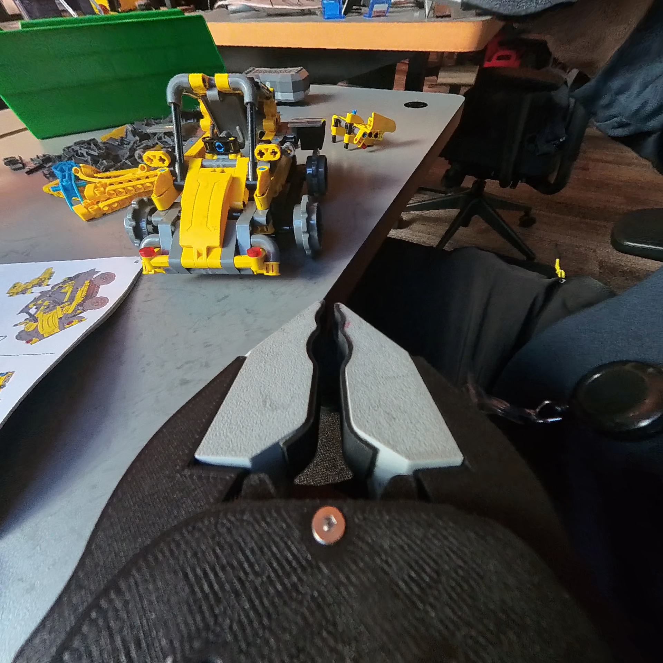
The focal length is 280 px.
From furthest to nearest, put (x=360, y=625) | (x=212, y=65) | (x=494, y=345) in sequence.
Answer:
1. (x=212, y=65)
2. (x=494, y=345)
3. (x=360, y=625)

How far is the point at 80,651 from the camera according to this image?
3.7 cm

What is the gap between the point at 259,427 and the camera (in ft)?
0.235

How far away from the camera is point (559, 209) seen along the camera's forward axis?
4.754 feet

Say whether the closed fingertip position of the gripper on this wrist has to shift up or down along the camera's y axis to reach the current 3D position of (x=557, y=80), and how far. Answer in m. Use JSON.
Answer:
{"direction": "up", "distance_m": 0.627}

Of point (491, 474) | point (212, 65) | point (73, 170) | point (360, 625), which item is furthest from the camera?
point (212, 65)

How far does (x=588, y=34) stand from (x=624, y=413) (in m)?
0.295

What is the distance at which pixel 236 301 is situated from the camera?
17.8 cm

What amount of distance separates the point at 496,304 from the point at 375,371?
0.226 meters

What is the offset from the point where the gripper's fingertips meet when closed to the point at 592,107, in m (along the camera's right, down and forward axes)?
(0.231, -0.184, 0.094)

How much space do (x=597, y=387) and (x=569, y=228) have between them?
5.498ft

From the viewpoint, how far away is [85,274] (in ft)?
0.646

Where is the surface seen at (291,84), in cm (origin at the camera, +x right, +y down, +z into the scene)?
(-5.9, -37.0, 41.6)

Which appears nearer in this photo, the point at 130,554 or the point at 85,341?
the point at 130,554

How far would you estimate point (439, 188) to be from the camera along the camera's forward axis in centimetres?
156.8

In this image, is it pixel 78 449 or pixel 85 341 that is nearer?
pixel 78 449

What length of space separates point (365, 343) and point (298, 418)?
0.132 feet

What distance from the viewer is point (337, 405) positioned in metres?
0.175

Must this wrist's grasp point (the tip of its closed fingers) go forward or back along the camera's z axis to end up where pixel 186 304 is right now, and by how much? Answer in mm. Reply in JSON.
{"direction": "forward", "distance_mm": 26}

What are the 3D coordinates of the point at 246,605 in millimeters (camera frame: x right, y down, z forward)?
(-13, 40, 41)

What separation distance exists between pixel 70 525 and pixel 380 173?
0.331 m

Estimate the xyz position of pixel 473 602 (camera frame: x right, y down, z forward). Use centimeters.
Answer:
(2.1, 4.0, 4.1)

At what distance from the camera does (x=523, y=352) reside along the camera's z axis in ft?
0.636

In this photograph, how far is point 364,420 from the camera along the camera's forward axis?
7.4cm

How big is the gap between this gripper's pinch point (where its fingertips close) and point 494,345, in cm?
16.7

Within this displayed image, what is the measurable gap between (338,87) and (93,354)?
1.952 feet

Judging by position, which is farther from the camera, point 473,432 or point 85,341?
point 85,341
